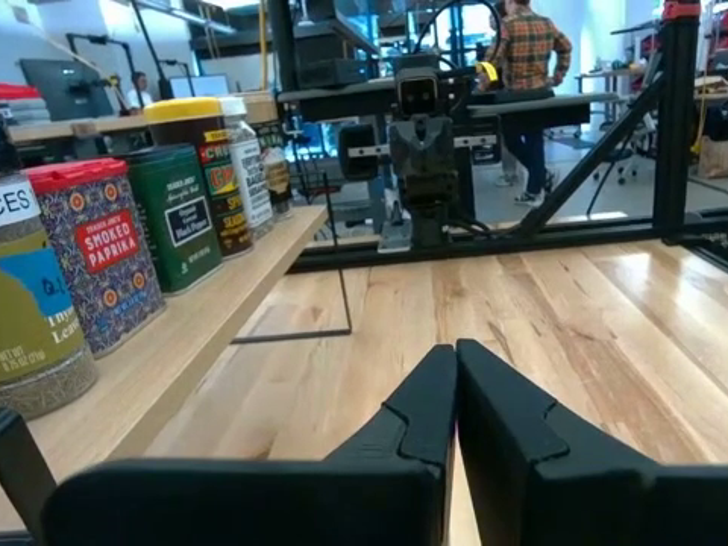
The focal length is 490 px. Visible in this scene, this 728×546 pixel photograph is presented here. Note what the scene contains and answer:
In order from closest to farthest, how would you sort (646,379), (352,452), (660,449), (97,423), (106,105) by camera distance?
(352,452) < (97,423) < (660,449) < (646,379) < (106,105)

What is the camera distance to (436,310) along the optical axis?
55.6cm

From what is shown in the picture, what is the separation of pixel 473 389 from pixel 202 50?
5371 mm

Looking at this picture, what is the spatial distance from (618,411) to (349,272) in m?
0.47

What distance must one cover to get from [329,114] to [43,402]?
1106 millimetres

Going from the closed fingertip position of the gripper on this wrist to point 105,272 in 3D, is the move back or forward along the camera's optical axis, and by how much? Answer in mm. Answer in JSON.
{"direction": "forward", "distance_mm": 135}

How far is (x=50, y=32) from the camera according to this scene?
4608mm

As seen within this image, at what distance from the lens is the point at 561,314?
505 millimetres

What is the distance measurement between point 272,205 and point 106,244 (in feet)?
0.78

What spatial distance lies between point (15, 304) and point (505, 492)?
0.19 meters

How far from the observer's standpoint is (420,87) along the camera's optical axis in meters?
0.56

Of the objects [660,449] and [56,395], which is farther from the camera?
[660,449]

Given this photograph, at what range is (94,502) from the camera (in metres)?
0.04

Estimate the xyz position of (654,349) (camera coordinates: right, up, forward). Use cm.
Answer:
(25.7, -6.8, 40.9)

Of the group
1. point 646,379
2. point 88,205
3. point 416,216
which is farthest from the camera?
point 416,216

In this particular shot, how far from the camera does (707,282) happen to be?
0.55 m

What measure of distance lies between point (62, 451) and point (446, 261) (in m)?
0.62

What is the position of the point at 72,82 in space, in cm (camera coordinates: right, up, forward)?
(-262.9, 172.8, 473.5)

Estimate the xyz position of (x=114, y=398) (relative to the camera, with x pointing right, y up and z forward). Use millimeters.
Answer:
(-98, -50, 204)

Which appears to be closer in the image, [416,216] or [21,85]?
[416,216]

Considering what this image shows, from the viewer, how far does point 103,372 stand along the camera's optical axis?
225mm

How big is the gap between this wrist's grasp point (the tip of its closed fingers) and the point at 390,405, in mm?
38

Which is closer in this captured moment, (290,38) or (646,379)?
(646,379)

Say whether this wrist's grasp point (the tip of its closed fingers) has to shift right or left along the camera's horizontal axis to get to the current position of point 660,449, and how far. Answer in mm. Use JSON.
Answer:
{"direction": "right", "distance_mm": 172}

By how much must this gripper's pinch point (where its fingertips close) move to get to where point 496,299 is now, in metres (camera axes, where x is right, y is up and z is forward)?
(0.135, -0.011, 0.456)

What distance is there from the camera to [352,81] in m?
1.28

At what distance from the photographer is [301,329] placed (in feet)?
1.84
